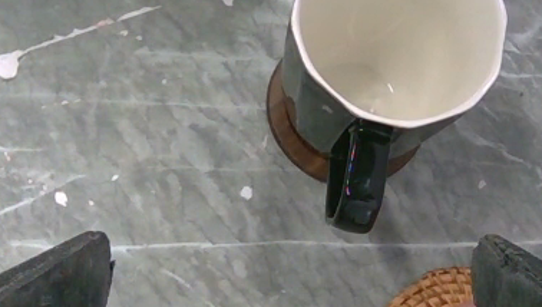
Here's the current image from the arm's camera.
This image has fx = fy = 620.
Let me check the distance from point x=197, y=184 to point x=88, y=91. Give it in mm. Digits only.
78
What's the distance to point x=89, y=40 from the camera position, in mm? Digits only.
349
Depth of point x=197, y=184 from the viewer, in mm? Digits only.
333
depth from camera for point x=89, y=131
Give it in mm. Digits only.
337
